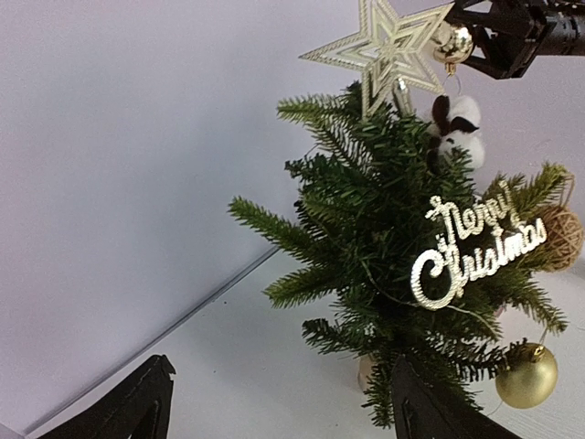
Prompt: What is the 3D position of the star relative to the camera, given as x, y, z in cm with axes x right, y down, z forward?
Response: (5.6, -9.0, 15.0)

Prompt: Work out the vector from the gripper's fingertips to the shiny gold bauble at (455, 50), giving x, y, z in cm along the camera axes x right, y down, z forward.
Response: (17.0, -21.4, 15.3)

